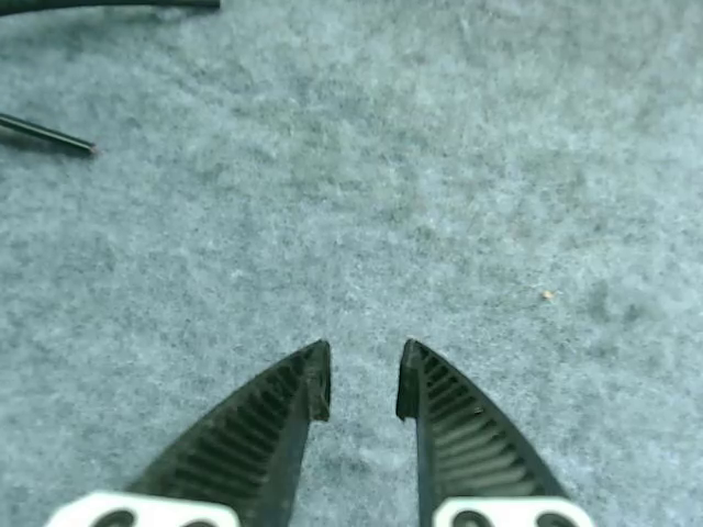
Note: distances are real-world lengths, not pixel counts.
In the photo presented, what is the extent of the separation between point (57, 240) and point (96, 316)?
0.025 m

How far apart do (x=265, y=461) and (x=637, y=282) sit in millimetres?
136

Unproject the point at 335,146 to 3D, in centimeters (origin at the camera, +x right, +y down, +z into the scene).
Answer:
(-0.9, -3.7, 15.6)

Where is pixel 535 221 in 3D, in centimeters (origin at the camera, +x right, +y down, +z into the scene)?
(5.5, -1.4, 16.0)

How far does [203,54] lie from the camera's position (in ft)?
0.505

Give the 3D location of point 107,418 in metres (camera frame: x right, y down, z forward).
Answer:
(-0.075, 0.045, 0.145)

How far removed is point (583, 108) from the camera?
0.541 ft

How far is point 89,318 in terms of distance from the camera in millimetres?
146

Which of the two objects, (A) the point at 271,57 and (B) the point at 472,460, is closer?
(B) the point at 472,460

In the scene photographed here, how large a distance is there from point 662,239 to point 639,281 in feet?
0.054

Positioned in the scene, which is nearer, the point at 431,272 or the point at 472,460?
the point at 472,460

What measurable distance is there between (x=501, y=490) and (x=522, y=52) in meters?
0.137

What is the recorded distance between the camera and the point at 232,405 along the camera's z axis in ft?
0.298

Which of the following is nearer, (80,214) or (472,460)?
(472,460)

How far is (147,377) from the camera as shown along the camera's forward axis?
147 millimetres

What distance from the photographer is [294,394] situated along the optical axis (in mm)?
97

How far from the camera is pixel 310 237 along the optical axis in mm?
153

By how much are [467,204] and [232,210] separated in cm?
7.4

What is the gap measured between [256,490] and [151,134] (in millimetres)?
117

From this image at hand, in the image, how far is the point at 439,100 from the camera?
0.160 m

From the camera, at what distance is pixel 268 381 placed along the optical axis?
0.328 feet
